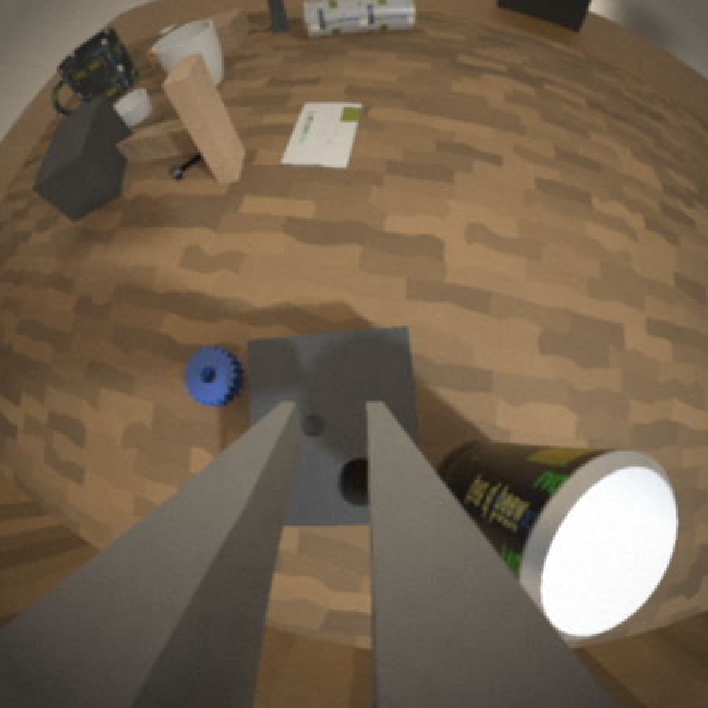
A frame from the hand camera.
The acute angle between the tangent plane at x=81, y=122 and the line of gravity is 89°.
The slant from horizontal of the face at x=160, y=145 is 90°.
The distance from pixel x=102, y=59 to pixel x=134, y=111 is 5.3 inches.
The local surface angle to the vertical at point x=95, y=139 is 1°.
